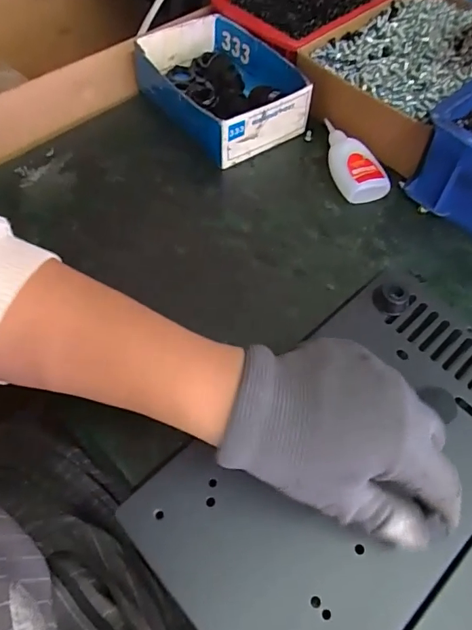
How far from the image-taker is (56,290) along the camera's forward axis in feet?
0.839

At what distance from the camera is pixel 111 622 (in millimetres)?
310

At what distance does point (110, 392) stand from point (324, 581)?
155 millimetres

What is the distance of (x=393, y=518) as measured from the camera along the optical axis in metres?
0.238

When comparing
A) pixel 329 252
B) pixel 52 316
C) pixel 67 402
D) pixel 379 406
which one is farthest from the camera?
pixel 67 402

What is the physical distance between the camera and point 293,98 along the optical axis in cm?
42.8

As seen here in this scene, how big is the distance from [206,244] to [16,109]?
0.235 m

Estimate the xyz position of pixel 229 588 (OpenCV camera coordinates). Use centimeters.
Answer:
(-0.4, 14.9, 25.8)

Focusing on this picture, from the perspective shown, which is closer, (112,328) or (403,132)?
(112,328)

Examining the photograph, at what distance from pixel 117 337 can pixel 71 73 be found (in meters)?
0.336

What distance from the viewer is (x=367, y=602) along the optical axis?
252 mm

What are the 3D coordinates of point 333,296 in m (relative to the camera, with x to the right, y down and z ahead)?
(0.077, -0.015, 0.372)

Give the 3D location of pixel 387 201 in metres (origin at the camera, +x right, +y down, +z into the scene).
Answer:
(0.138, -0.103, 0.428)

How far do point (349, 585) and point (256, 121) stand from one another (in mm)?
363

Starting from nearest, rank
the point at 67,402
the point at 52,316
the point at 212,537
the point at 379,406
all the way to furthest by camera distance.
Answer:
the point at 379,406
the point at 52,316
the point at 212,537
the point at 67,402

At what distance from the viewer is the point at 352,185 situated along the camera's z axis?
0.408 metres

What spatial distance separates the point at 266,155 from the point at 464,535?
35.4 centimetres

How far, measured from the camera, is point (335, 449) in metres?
0.219

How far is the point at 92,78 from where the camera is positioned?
0.463m

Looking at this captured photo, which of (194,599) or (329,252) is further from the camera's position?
(329,252)

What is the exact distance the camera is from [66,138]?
0.465 m

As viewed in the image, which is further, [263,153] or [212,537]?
[263,153]
